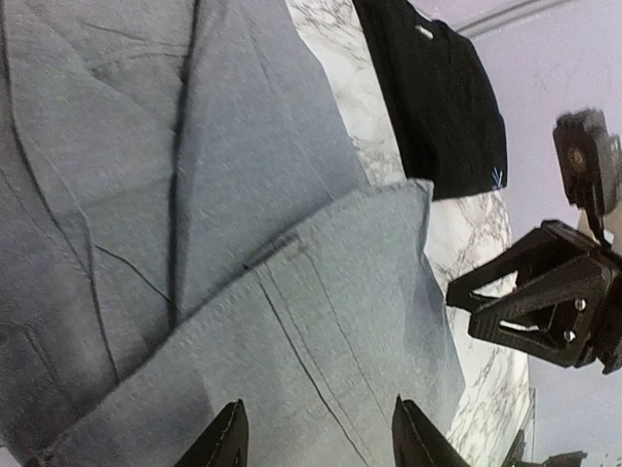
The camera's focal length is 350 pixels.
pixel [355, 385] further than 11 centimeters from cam yes
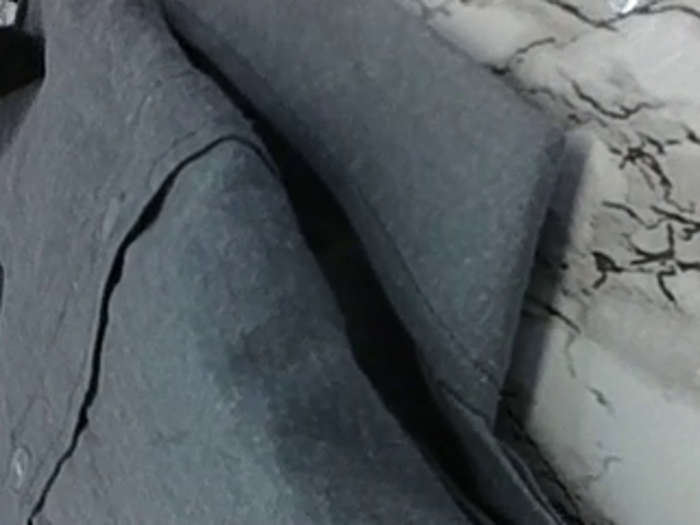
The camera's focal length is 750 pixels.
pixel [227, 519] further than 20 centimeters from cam no
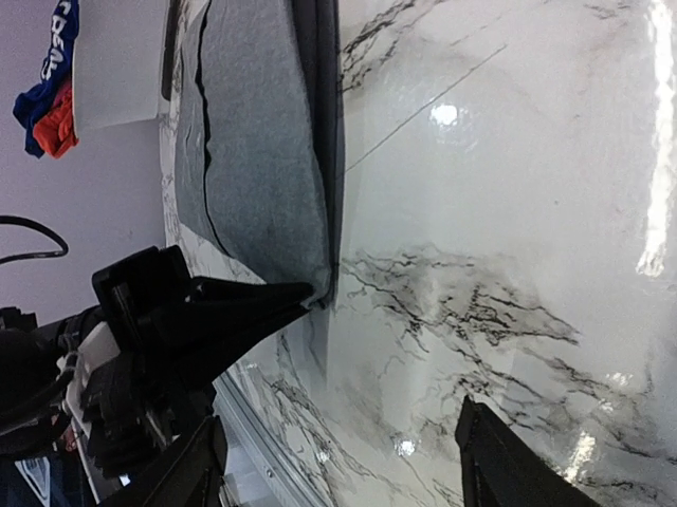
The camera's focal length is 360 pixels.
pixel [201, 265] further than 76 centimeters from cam no
